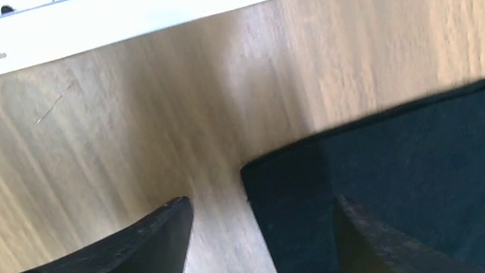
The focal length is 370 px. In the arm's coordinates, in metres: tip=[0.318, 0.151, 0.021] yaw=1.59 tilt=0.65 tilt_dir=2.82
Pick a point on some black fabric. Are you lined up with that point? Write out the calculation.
Black fabric: pixel (468, 168)
Spot straight below the gripper: (258, 197)
Offset right in the picture ≈ 0.101 m
Offset up in the picture ≈ 0.005 m
Picture right, in the arm's axes = (cos(yaw), sin(yaw)) = (cos(1.59), sin(1.59)) = (-0.019, 1.000)
Picture up, in the arm's axes = (-sin(yaw), cos(yaw)) = (-1.000, -0.019)
Move = offset right · picture right + offset up · picture up = 0.101 · (-0.019, 1.000) + 0.005 · (-1.000, -0.019) = (-0.007, 0.101) m
Goal = tip + move = (0.318, 0.151) + (-0.007, 0.101) = (0.311, 0.252) m
Distance to move = √((-0.007)² + 0.101²) = 0.101 m
Lined up (within 0.02 m)? 0.101 ≥ 0.02, so no
